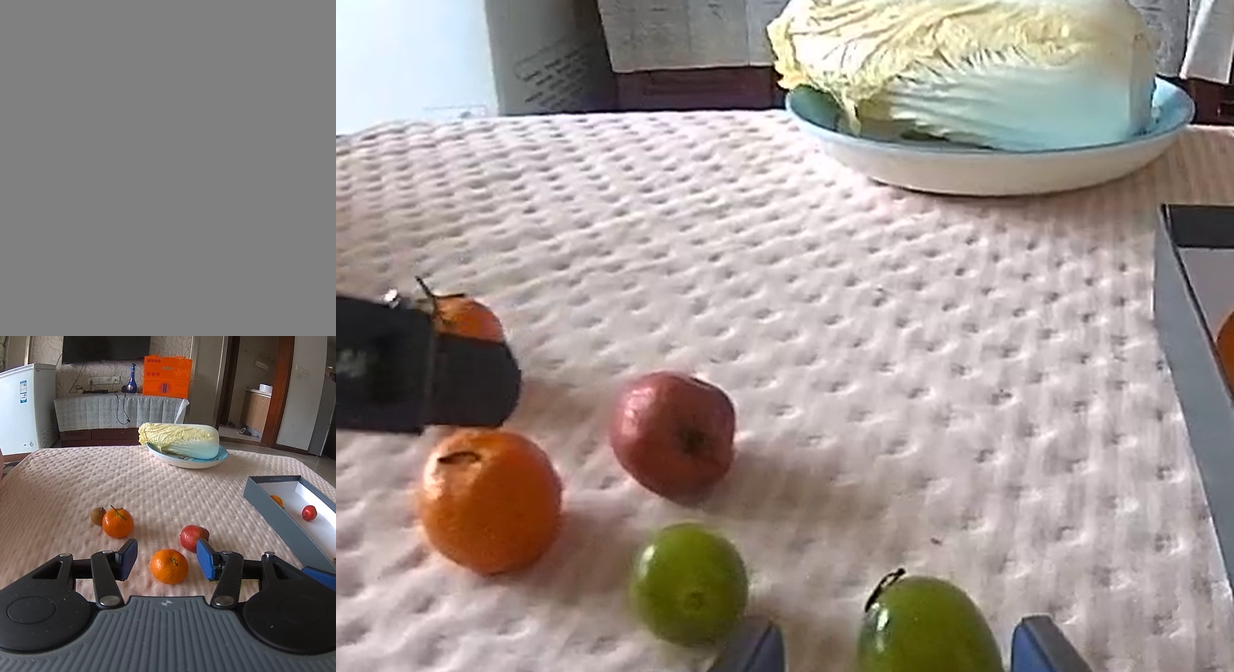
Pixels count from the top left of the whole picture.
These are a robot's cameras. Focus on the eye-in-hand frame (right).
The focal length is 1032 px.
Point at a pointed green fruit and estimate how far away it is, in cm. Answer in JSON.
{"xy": [929, 671], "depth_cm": 19.5}
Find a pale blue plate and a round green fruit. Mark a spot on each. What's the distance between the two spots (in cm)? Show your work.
Pale blue plate: pixel (992, 172), depth ≈ 43.0 cm
Round green fruit: pixel (687, 581), depth ≈ 21.6 cm
Gap across the image ≈ 15.9 cm
Depth gap = 43.0 - 21.6 = 21.4 cm
Total distance = √(gap across the image² + depth gap²) = √(15.9² + 21.4²) = 26.7 cm
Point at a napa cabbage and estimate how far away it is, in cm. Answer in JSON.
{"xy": [970, 75], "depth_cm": 46.5}
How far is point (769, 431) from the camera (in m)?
0.302
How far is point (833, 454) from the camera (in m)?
0.289
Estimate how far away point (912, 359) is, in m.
0.335
